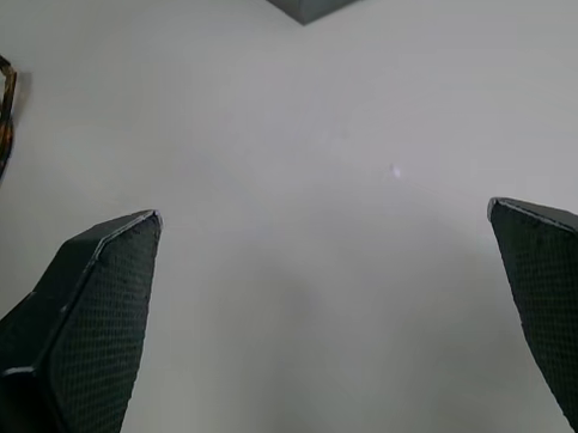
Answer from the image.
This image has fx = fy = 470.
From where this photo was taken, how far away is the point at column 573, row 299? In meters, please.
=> It's 0.074 m away.
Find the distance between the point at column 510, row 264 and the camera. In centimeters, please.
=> 9.5 cm or so.
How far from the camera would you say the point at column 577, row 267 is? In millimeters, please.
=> Looks like 73 mm.
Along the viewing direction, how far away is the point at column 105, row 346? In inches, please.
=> Estimated at 2.8 in.
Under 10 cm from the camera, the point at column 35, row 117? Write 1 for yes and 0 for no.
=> 0
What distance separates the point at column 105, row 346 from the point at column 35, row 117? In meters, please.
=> Approximately 0.202 m.
